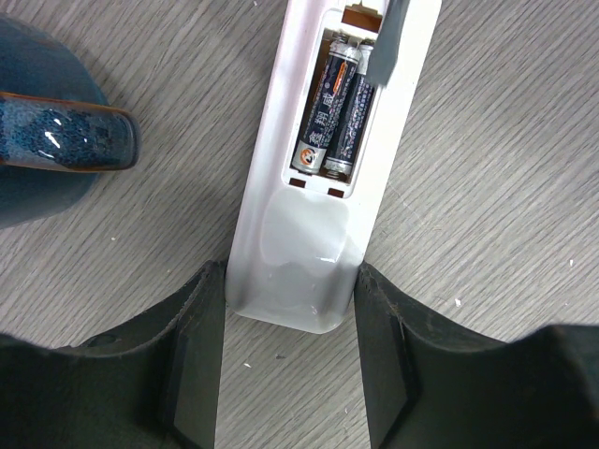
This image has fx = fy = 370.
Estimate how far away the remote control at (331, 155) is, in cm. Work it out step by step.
Actual size ≈ 4.8 cm
Endpoints: (256, 137), (390, 170)
Size in the image = √((390 − 256)² + (170 − 137)²) = 138 px
Distance from the camera = focal length × actual size ÷ size in the image = 370 × 4.8 ÷ 138 = 12.9 cm
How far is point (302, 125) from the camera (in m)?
0.125
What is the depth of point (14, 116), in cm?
7.2
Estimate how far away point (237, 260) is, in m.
0.137
